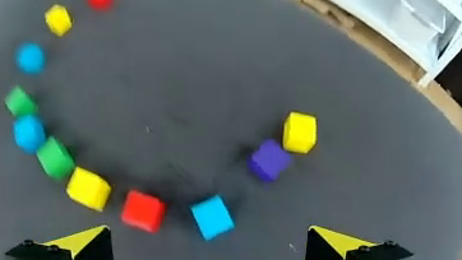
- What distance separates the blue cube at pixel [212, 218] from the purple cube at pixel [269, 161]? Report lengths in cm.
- ~8.1 cm
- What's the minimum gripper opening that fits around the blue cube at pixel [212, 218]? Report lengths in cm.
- ~3.2 cm
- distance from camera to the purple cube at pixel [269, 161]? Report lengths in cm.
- ~27.0 cm
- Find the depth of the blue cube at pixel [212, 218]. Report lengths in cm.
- ~24.4 cm
